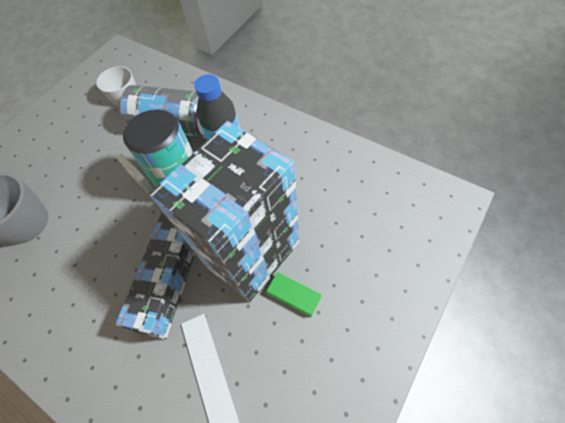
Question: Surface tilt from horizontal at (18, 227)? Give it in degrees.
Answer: About 81 degrees.

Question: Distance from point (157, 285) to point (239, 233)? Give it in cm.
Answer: About 16.2 cm.

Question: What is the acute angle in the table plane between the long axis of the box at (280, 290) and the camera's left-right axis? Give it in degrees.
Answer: About 29 degrees.

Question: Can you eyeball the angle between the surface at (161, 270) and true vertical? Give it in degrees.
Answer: About 90 degrees.

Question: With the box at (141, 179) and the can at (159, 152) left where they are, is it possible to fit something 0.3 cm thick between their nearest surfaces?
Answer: Yes.

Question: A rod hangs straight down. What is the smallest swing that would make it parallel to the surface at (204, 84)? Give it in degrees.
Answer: About 90 degrees.

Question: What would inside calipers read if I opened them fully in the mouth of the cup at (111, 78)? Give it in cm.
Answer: About 5.5 cm.

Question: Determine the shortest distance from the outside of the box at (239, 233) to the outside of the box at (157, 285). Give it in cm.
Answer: About 1.7 cm.

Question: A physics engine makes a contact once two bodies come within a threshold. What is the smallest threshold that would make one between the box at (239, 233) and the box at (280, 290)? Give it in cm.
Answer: About 0.5 cm.

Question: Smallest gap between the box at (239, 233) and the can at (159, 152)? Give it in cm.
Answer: About 8.0 cm.

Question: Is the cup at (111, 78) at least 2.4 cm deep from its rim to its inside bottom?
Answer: Yes.

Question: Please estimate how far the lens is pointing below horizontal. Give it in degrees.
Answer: About 62 degrees.

